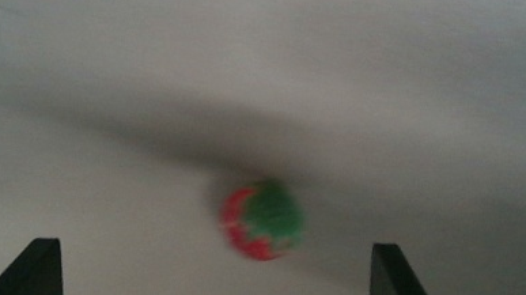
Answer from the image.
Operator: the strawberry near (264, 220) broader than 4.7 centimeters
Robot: Nope
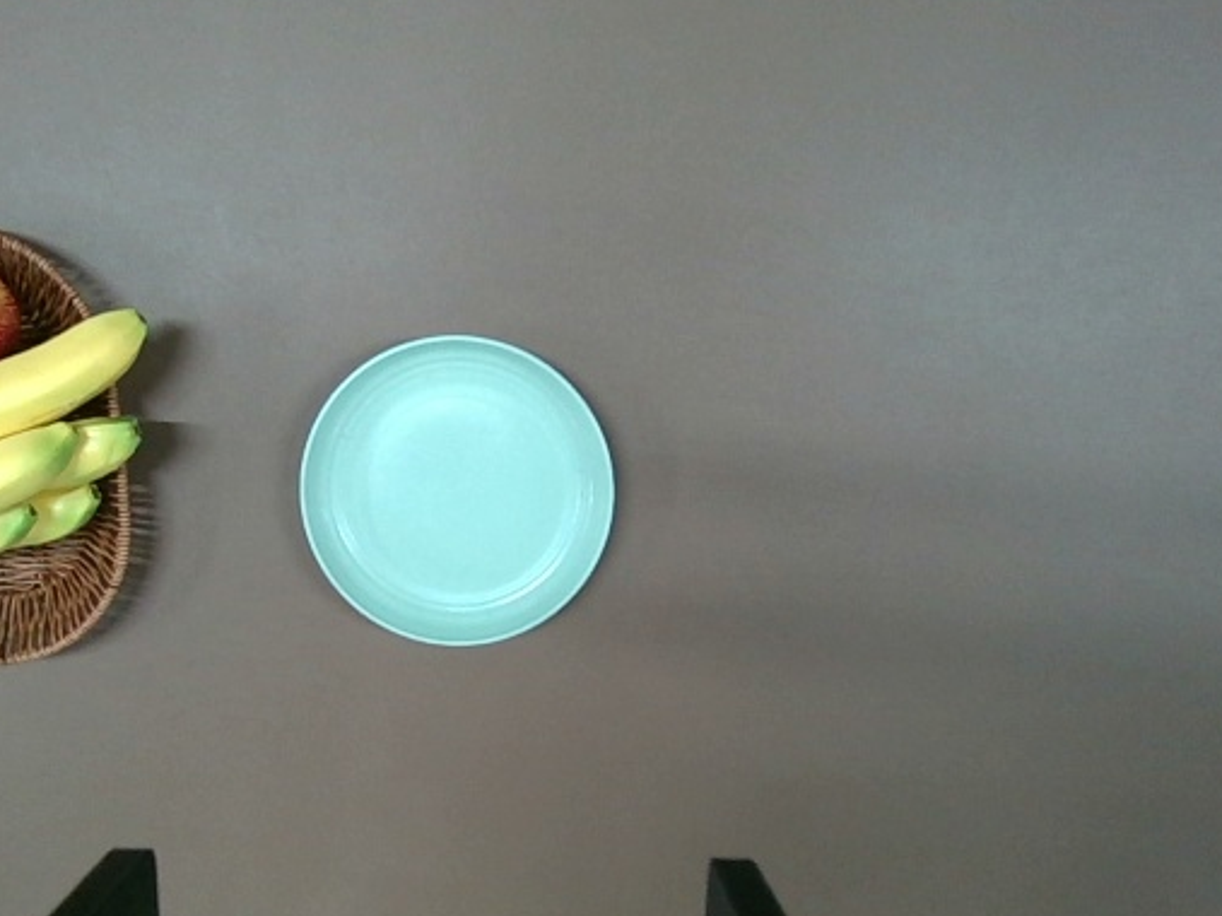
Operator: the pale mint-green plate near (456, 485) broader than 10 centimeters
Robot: Yep
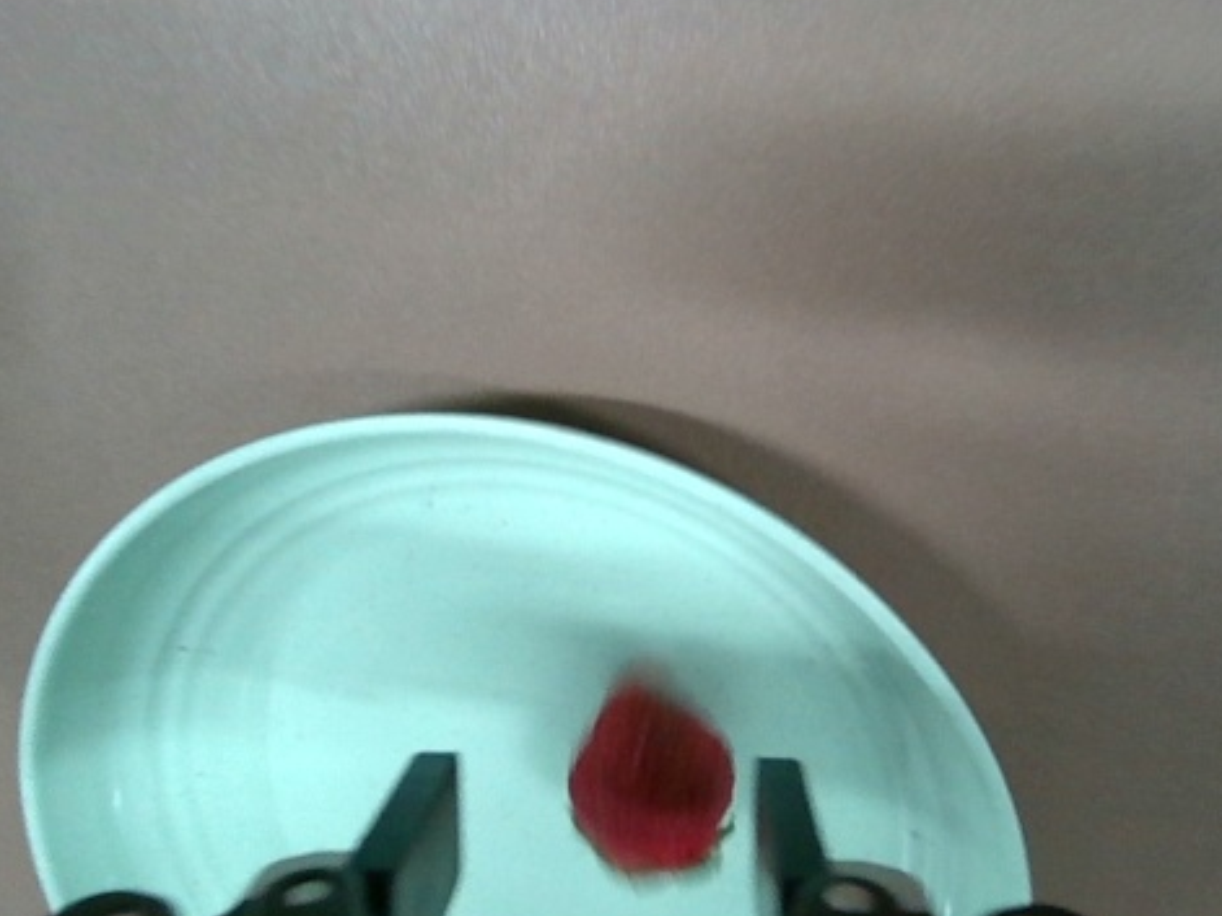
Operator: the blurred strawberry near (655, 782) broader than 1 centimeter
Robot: Yep
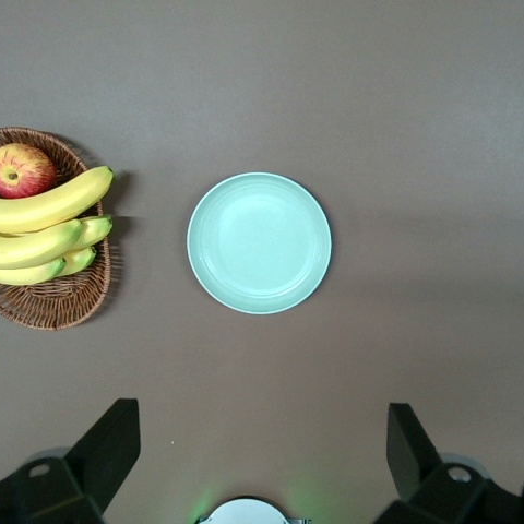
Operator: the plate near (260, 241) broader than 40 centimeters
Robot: Nope
